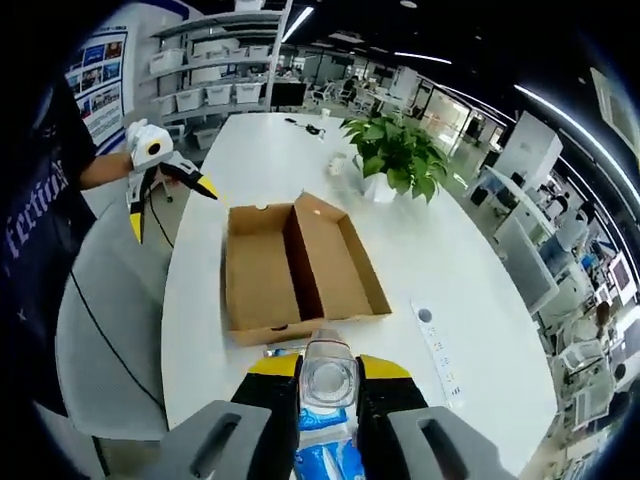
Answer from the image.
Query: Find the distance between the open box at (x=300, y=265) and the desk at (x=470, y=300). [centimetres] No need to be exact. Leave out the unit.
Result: 52
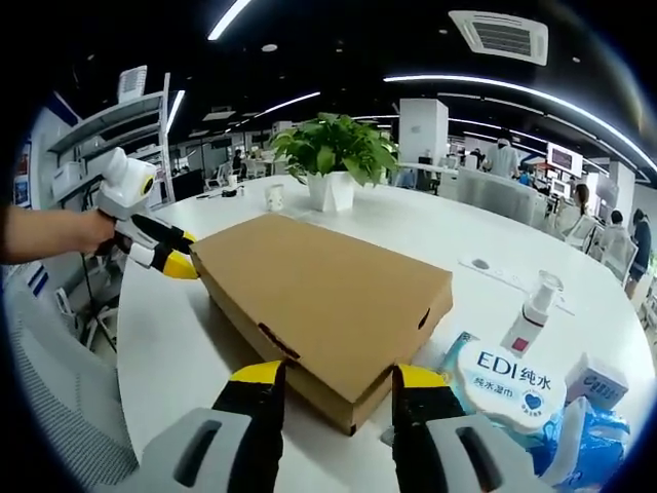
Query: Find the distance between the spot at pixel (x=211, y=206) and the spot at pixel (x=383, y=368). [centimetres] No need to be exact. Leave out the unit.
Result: 99
